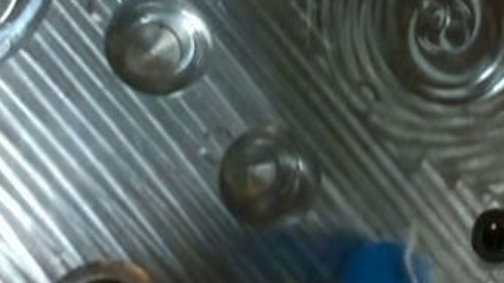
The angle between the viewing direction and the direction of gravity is 10°.
